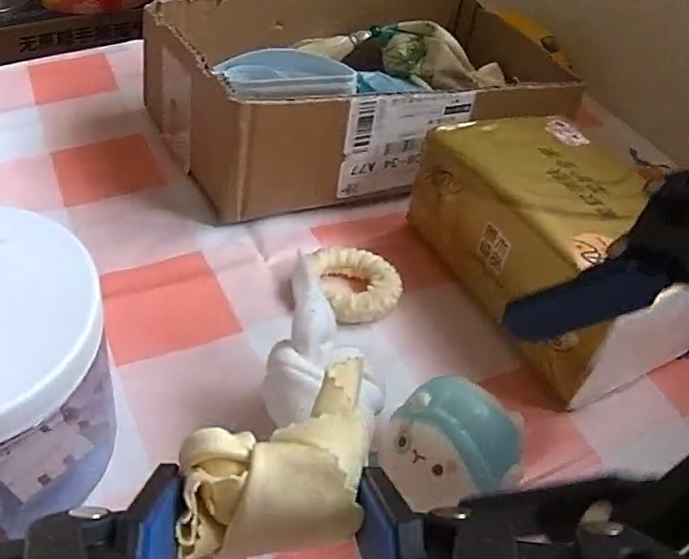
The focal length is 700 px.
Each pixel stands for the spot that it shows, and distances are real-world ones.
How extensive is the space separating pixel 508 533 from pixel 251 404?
0.591 feet

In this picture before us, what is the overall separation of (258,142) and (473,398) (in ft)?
0.503

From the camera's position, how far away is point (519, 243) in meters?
0.287

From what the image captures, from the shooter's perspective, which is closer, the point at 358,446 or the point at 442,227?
the point at 358,446

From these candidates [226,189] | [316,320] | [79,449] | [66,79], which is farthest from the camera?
[66,79]

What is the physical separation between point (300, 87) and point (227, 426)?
173 mm

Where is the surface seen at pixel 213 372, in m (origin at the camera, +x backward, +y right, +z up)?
(-0.273, -0.052, -0.037)

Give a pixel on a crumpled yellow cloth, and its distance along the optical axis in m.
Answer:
(281, 485), 0.132 m

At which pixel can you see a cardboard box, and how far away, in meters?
(281, 136), 0.311 meters

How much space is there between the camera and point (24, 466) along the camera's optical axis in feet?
0.630

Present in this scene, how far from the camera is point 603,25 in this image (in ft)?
1.687

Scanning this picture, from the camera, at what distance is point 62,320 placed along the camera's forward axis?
192mm

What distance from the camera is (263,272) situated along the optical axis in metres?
0.320

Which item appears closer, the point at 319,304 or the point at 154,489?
the point at 154,489

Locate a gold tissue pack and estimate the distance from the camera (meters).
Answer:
(532, 230), 0.280 meters

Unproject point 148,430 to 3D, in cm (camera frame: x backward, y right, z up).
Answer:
(-24.8, -7.2, -5.6)

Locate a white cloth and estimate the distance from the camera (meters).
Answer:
(307, 349), 0.239 meters

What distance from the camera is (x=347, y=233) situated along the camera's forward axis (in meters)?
0.349

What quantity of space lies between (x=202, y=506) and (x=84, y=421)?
9.6 cm

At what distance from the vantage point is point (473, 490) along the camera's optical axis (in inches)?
8.27

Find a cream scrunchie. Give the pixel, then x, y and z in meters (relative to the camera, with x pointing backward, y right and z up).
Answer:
[356,287], at (-0.321, 0.006, -0.003)

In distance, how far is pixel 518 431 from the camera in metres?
0.223

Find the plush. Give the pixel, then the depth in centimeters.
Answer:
[454,436], 21.4 centimeters
